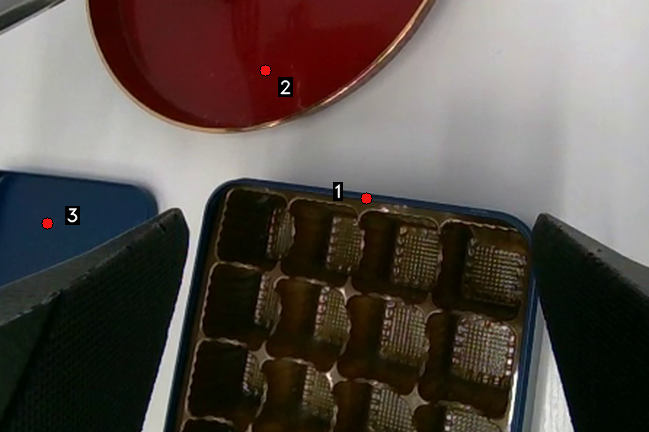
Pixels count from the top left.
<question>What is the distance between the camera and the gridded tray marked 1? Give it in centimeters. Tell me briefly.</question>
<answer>28.7 cm, roughly.</answer>
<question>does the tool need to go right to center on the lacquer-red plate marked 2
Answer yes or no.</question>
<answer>No.</answer>
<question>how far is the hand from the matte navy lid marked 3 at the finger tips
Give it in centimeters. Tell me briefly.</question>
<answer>39.1 cm away.</answer>
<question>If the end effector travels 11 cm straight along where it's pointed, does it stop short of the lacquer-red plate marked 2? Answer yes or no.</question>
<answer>Yes.</answer>
